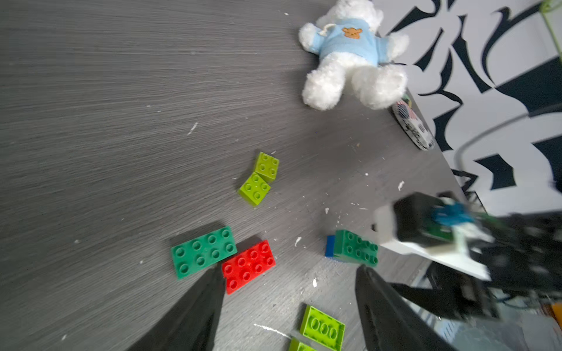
Question: So how far away from us is the spot at pixel (x=452, y=280) in this picture (centimeters)? Answer in JSON.
Answer: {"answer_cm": 17.7}

Question: depth of the spot at pixel (x=287, y=265)
Report lengths in centimeters. Answer in JSON.
Answer: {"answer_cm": 27.5}

Question: Which is more close to camera, the spot at pixel (x=224, y=287) or the spot at pixel (x=155, y=247)? Answer in JSON.
Answer: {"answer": "spot at pixel (x=224, y=287)"}

Question: Which one is closer to the lens, the spot at pixel (x=452, y=165) or the spot at pixel (x=275, y=276), in this image? Answer in JSON.
Answer: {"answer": "spot at pixel (x=275, y=276)"}

